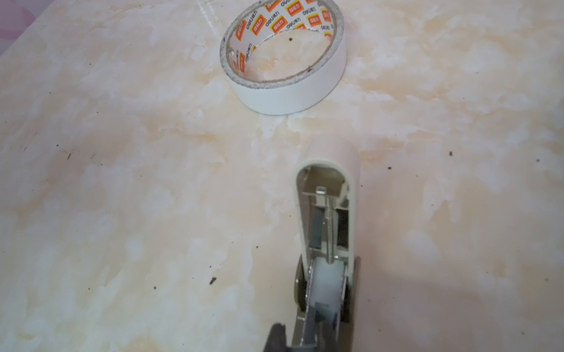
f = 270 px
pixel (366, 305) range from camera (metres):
0.125
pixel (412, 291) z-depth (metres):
0.122
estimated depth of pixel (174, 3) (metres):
0.297
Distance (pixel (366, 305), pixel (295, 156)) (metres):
0.092
